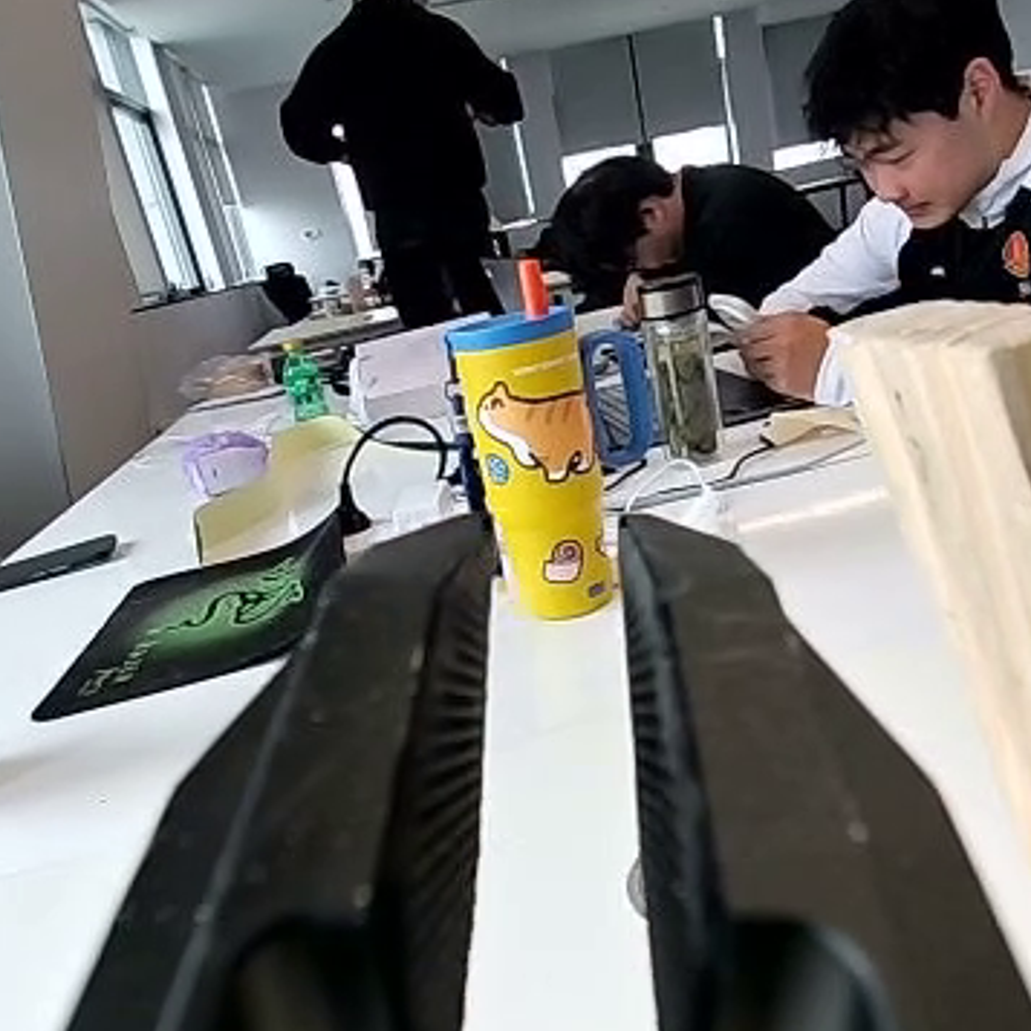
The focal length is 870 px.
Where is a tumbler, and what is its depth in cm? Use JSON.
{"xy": [541, 451], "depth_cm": 56.2}
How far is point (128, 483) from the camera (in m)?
1.33
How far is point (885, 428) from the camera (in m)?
0.13
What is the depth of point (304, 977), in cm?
5.0
